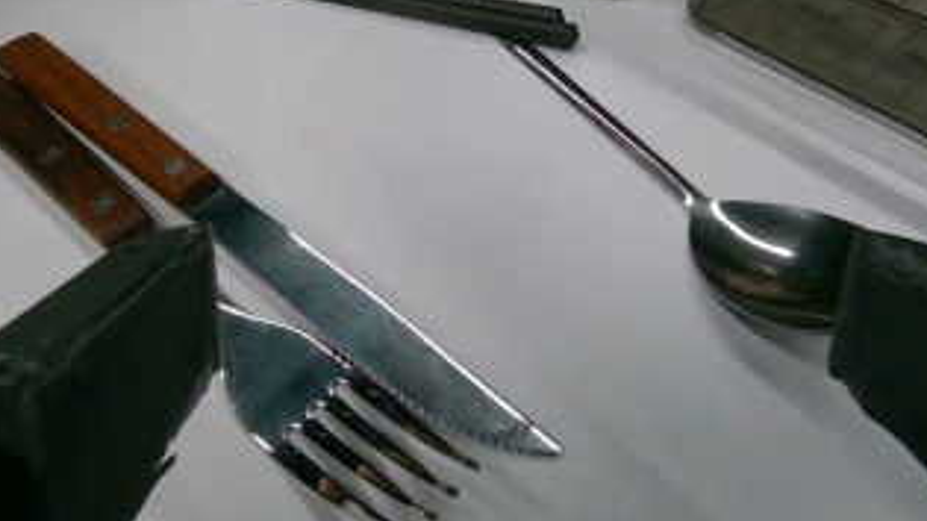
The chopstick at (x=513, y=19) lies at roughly eight inches from the camera.
